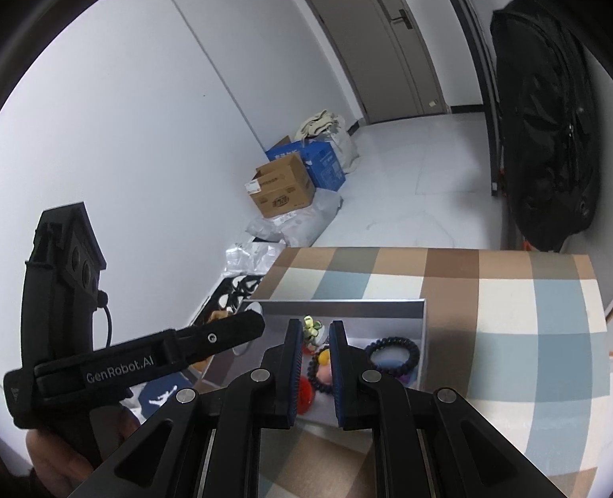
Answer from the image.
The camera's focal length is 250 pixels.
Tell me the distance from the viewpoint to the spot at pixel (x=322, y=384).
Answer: 19.6 cm.
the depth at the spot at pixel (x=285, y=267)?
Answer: 36.2 cm.
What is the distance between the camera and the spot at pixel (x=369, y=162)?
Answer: 151.9 cm.
